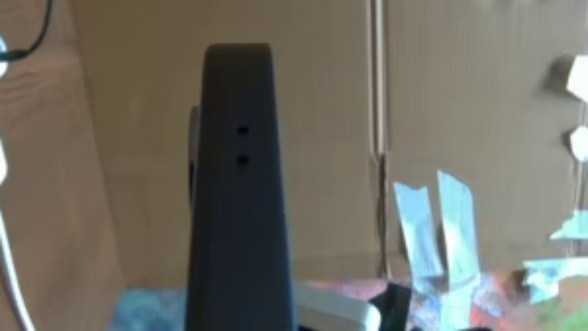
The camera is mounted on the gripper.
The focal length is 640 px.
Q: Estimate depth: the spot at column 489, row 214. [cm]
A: Maybe 103.6 centimetres.
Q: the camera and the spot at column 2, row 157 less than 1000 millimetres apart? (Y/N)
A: Y
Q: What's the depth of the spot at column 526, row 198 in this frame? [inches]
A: About 40.4 inches from the camera.
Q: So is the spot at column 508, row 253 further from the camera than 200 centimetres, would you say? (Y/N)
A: N
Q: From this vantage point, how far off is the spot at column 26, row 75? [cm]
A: It's 74.8 centimetres away.
